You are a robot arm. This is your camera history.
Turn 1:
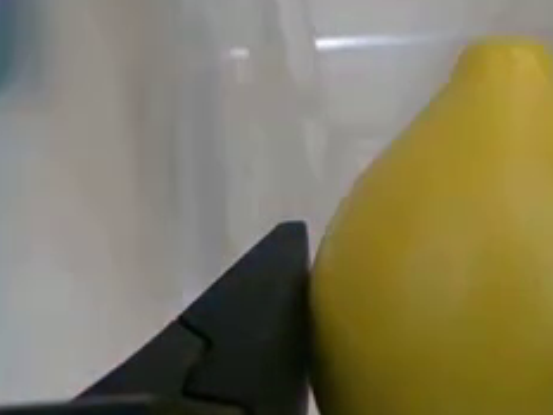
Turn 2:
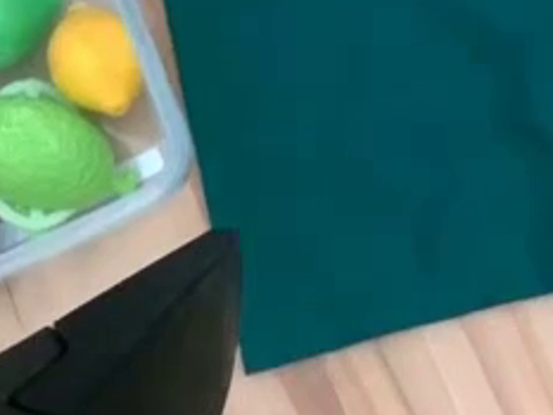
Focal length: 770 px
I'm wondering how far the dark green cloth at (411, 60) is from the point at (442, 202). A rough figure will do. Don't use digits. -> Seven centimetres
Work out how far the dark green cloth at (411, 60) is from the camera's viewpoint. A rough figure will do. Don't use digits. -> Thirty-seven centimetres
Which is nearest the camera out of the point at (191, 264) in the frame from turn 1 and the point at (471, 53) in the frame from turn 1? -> The point at (471, 53) in the frame from turn 1
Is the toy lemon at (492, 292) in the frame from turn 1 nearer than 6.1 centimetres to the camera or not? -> Nope
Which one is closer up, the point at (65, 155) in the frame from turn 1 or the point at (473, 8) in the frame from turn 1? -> The point at (473, 8) in the frame from turn 1
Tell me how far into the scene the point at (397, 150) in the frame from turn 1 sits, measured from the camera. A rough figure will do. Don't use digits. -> Nine centimetres
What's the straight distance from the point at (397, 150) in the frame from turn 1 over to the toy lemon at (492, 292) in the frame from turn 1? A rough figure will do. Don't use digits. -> Two centimetres
